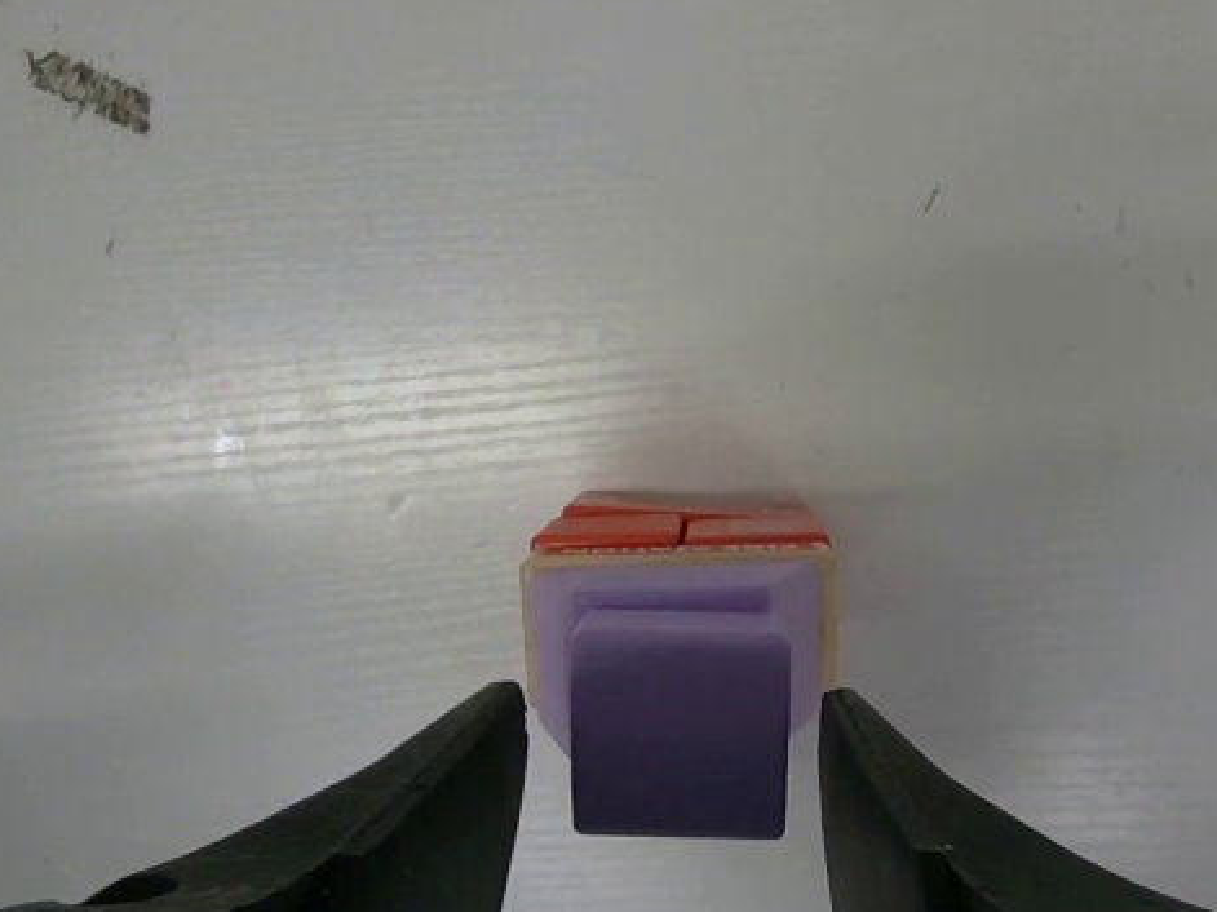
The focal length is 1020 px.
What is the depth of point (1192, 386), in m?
0.252
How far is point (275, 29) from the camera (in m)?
0.240
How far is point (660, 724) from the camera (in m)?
0.142
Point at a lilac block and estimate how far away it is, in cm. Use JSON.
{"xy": [675, 691], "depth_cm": 14.2}
